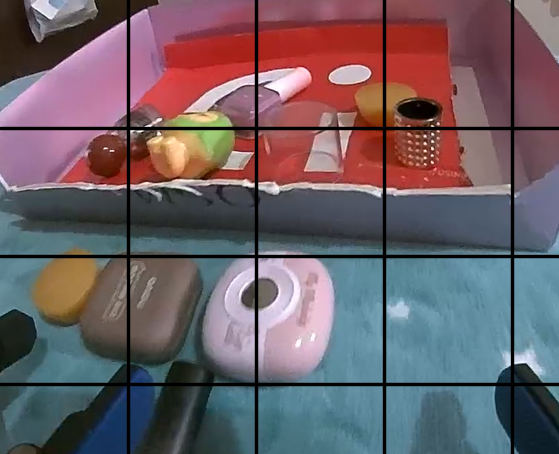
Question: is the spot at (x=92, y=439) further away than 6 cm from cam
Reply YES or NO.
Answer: YES

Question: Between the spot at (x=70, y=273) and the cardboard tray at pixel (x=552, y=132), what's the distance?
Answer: About 22.8 cm

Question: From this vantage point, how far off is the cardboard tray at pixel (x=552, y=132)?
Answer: About 15.1 cm

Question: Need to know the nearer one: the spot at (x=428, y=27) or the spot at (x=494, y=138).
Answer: The spot at (x=494, y=138)

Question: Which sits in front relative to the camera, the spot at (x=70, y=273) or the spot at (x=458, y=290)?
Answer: The spot at (x=458, y=290)

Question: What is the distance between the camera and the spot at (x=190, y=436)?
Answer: About 12.0 cm

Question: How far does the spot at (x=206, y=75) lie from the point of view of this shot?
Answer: About 34.3 cm

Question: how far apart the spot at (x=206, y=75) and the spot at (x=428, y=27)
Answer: About 19.0 cm

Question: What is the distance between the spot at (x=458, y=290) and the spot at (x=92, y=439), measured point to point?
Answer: About 13.8 cm

